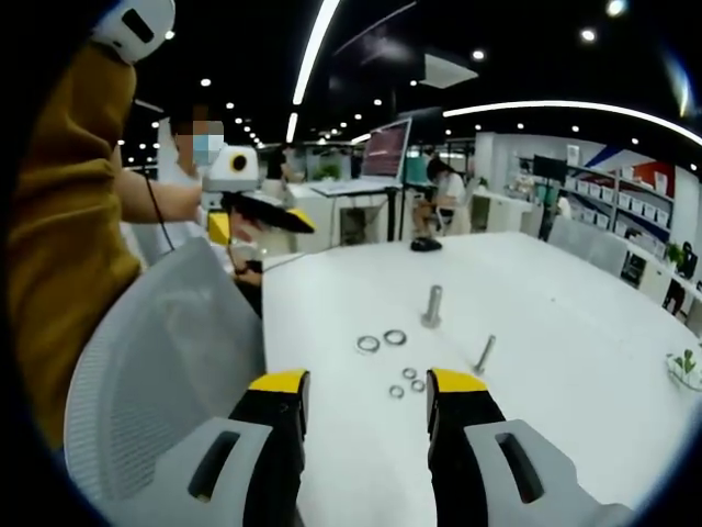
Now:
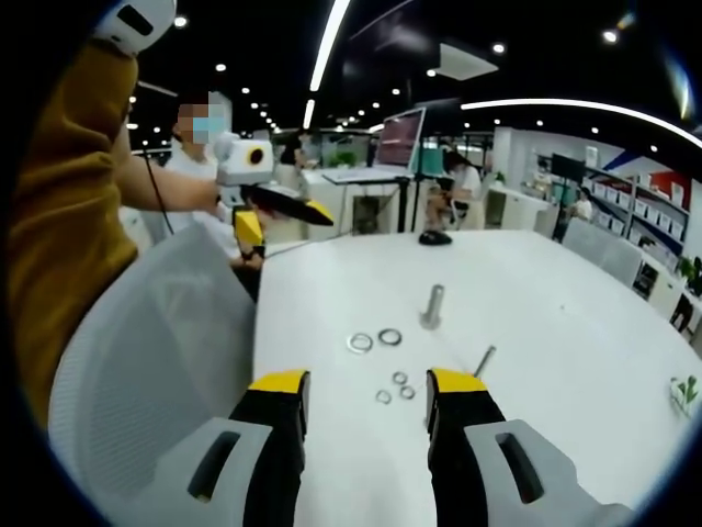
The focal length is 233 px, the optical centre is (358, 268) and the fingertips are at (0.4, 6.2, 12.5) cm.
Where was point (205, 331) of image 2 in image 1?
[206, 347]
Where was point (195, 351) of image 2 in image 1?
[197, 368]
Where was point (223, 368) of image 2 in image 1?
[229, 383]
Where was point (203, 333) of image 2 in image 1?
[203, 349]
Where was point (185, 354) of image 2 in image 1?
[189, 370]
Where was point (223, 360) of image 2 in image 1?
[229, 376]
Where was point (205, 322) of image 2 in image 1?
[206, 340]
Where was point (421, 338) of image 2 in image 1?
[424, 337]
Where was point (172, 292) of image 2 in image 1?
[170, 309]
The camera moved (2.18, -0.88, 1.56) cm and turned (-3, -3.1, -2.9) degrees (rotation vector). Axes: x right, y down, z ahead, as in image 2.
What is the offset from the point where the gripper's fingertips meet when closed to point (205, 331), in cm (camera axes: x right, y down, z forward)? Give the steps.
In image 1: (206, 347)
Lens distortion: too large to triangulate
Estimated depth: about 23.6 cm
Right of the camera: about -18.9 cm
Down from the camera: about 7.7 cm
Offset = (right, down, depth) - fingertips = (-18.9, 7.7, 23.6) - (0.4, 6.2, 12.5) = (-19.3, 1.5, 11.1) cm
Would the fingertips close on that exact spot? no
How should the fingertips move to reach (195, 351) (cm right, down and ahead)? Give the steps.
In image 1: (197, 368)
Lens distortion: too large to triangulate
Estimated depth: about 20.0 cm
Right of the camera: about -18.0 cm
Down from the camera: about 9.2 cm
Offset = (right, down, depth) - fingertips = (-18.0, 9.2, 20.0) - (0.4, 6.2, 12.5) = (-18.4, 3.0, 7.5) cm
Would the fingertips close on that exact spot? no
